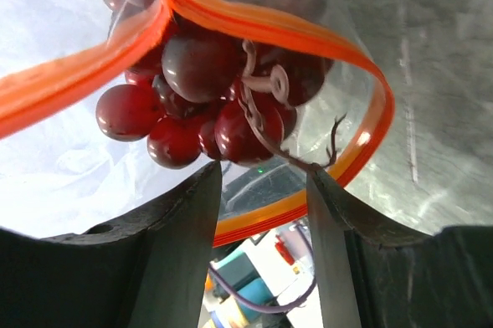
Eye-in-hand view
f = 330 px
### Relative to my fingertips, how far to the side is the bag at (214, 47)? Answer in a sentence.
The lateral shift required before the jaws line up with the bag is 15mm left.

### How far ahead of your fingertips is the bag, counting only the way the gripper faces? Answer in a sentence.
Only counting the approach direction, the bag is forward of the fingertip plane by 11mm.

